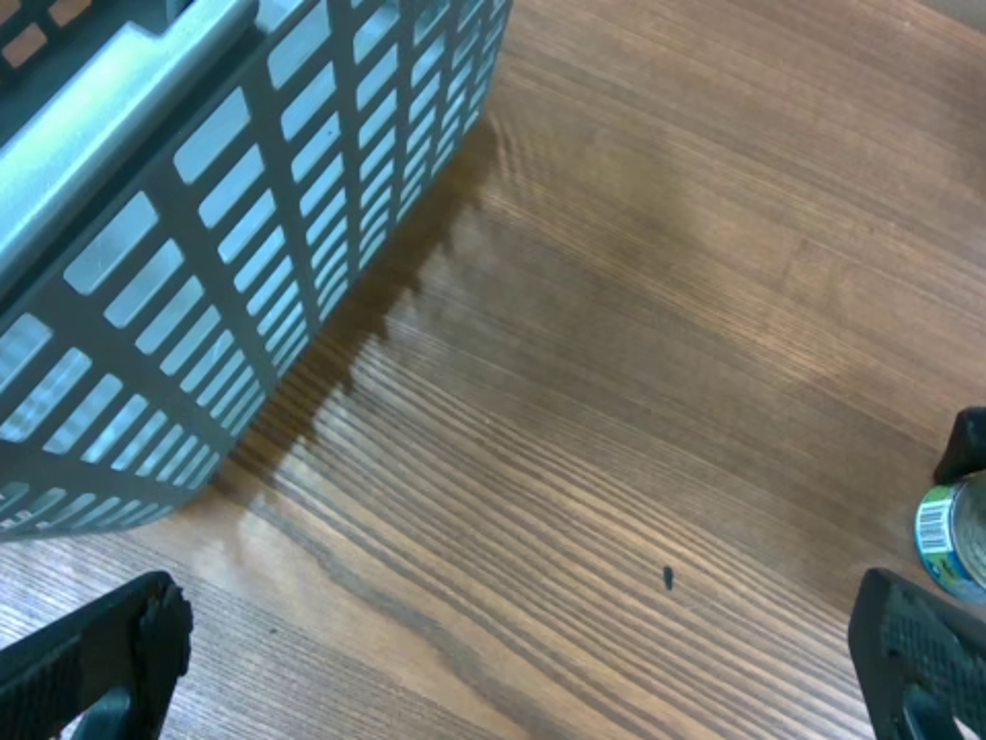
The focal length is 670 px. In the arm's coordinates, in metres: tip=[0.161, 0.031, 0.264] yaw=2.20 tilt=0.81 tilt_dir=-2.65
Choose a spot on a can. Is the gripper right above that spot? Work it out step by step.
Can: pixel (974, 512)
Where the gripper would land: (446, 608)
Offset right in the picture: about 0.288 m
Offset up in the picture: about 0.051 m
Picture right, in the arm's axes = (cos(yaw), sin(yaw)) = (cos(2.20), sin(2.20)) = (-0.589, 0.808)
Picture up, in the arm's axes = (-sin(yaw), cos(yaw)) = (-0.808, -0.589)
Move = offset right * picture right + offset up * picture up = 0.288 * (-0.589, 0.808) + 0.051 * (-0.808, -0.589) = (-0.211, 0.203) m
Goal = tip + move = (0.161, 0.031) + (-0.211, 0.203) = (-0.050, 0.234) m
Distance to move = sqrt((-0.211)^2 + 0.203^2) = 0.293 m
Lined up (within 0.02 m)? 0.293 >= 0.02, so no
